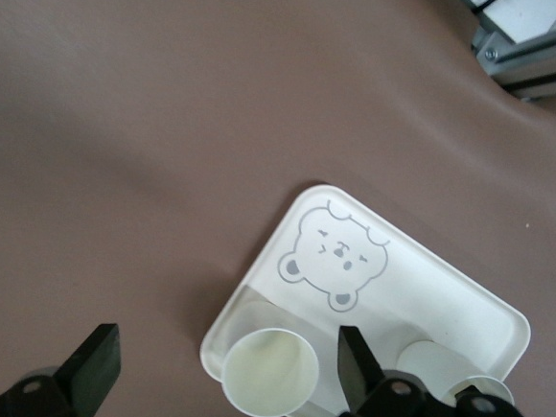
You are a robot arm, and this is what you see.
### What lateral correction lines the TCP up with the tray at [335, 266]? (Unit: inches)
3.7 in to the right.

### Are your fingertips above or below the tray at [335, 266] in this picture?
Below.

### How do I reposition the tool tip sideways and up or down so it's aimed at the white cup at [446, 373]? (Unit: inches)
7.4 in to the right, then 4.2 in down.

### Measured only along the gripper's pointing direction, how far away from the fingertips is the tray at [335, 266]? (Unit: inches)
Approximately 8.1 in.

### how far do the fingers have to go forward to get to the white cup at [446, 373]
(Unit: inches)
Approximately 6.6 in.

